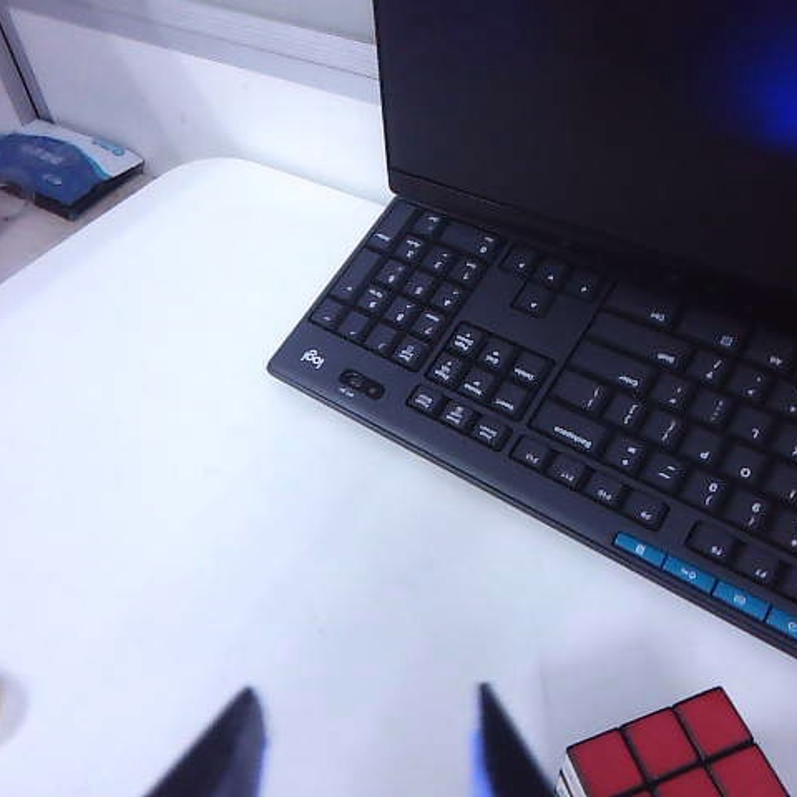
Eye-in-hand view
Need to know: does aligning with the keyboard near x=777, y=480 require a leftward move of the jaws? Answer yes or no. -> No
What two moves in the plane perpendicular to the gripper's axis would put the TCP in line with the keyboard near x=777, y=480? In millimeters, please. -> 154 mm right, then 127 mm down.
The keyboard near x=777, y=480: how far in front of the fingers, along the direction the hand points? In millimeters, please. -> About 210 mm.
